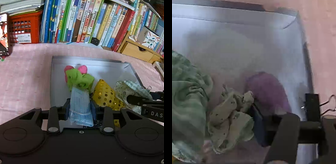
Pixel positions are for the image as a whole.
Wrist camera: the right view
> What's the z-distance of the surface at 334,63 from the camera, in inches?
About 11.0 in.
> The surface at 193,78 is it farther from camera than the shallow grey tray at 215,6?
No.
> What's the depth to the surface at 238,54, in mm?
About 256 mm.
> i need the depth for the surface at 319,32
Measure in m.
About 0.302 m.
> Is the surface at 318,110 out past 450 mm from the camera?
No.
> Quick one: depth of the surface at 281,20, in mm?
About 276 mm.
